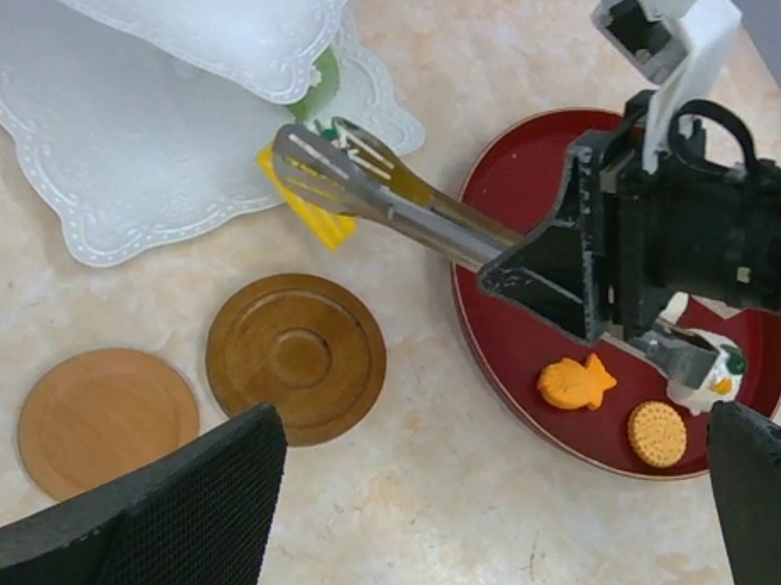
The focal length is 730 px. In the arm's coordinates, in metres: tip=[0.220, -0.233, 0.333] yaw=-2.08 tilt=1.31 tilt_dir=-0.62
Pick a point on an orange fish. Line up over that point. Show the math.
Orange fish: at (575, 384)
Spot straight below the gripper: (274, 565)
Gap right in the picture ≈ 0.185 m
Gap up in the picture ≈ 0.128 m
Picture right, in the arm's axes = (cos(yaw), sin(yaw)) = (cos(-2.08), sin(-2.08)) = (-0.487, -0.873)
Picture up, in the arm's axes = (-sin(yaw), cos(yaw)) = (0.873, -0.487)
Move = gap right × picture right + gap up × picture up = 0.185 × (-0.487, -0.873) + 0.128 × (0.873, -0.487) = (0.022, -0.224) m
Target = tip + move = (0.220, -0.233) + (0.022, -0.224) = (0.242, -0.457) m
Distance to move = √(0.022² + (-0.224)²) = 0.225 m
Lined up before moving (within 0.02 m)? 0.225 ≥ 0.02, so no
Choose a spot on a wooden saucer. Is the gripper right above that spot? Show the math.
Wooden saucer: at (295, 358)
Spot straight below the gripper: (274, 565)
Gap right in the picture ≈ -0.004 m
Gap up in the picture ≈ 0.122 m
Picture right, in the arm's axes = (cos(yaw), sin(yaw)) = (cos(-2.08), sin(-2.08)) = (-0.487, -0.873)
Picture up, in the arm's axes = (-sin(yaw), cos(yaw)) = (0.873, -0.487)
Move = gap right × picture right + gap up × picture up = -0.004 × (-0.487, -0.873) + 0.122 × (0.873, -0.487) = (0.108, -0.056) m
Target = tip + move = (0.220, -0.233) + (0.108, -0.056) = (0.328, -0.289) m
Distance to move = √(0.108² + (-0.056)²) = 0.122 m
Lined up (within 0.02 m)? 0.122 ≥ 0.02, so no
